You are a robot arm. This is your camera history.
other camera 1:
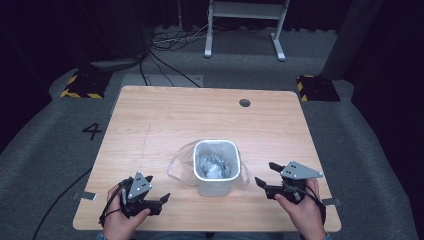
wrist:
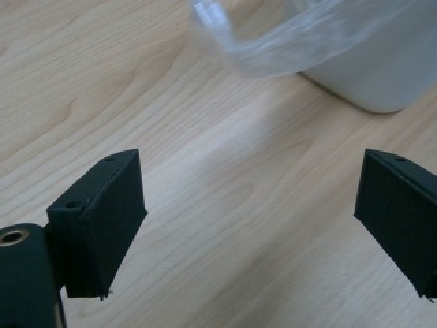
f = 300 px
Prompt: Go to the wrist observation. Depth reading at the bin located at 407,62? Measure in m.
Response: I'd say 0.150 m.

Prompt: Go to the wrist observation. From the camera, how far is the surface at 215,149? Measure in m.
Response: 0.182 m, roughly.

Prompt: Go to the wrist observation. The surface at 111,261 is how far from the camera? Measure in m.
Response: 0.080 m, roughly.

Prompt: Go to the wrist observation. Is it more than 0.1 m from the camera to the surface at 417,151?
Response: Yep

